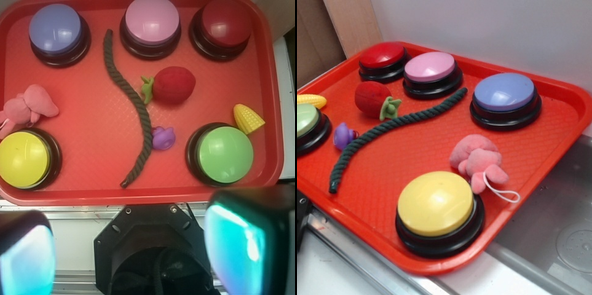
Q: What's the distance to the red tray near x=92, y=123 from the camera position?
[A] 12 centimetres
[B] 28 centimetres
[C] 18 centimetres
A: B
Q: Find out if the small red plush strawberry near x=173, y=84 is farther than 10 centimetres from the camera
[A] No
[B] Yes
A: B
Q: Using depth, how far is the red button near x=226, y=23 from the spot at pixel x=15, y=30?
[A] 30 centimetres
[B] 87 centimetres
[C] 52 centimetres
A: A
